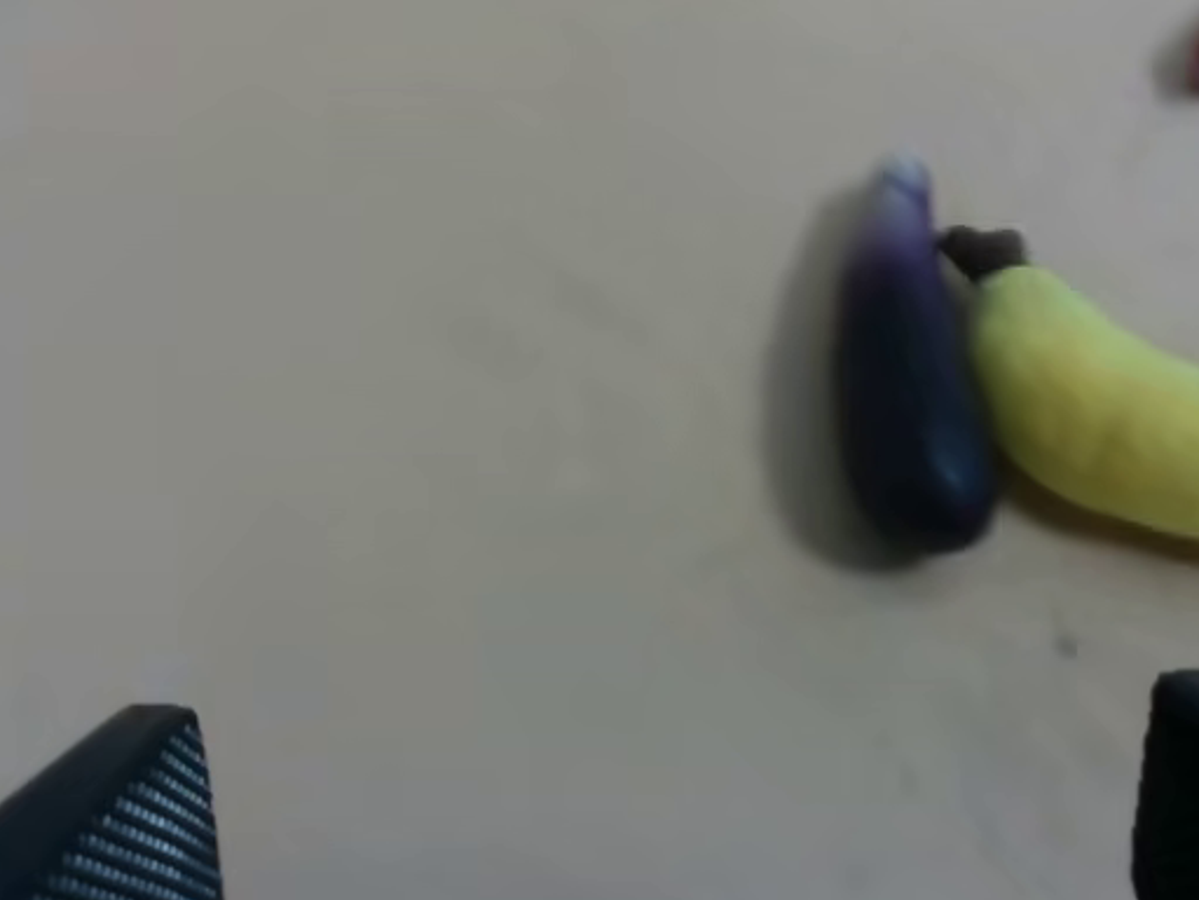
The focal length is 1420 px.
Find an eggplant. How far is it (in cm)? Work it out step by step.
Location: (909, 392)
Endpoints: (833, 373), (968, 345)
Apparent size = √((968 − 833)² + (373 − 345)²) = 138 px
Actual size ≈ 4.1 cm
Depth = focal length × actual size / apparent size = 1420 × 4.1 / 138 = 42.2 cm
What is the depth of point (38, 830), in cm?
9.5
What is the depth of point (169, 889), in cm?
10.9
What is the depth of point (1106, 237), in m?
0.494
